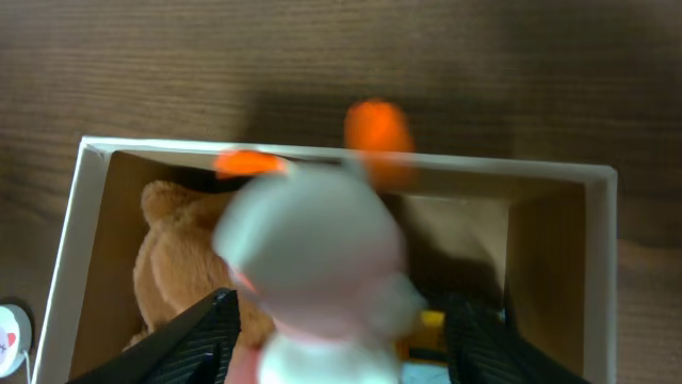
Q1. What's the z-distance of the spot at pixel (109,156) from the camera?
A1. around 14.1 centimeters

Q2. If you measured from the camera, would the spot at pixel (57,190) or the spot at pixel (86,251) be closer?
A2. the spot at pixel (86,251)

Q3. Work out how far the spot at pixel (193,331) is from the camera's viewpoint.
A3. around 7.5 centimeters

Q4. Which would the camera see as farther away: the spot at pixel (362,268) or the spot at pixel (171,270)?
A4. the spot at pixel (171,270)

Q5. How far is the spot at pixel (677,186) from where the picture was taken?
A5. around 18.0 centimeters

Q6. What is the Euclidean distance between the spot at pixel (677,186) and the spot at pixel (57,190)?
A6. around 40.8 centimeters

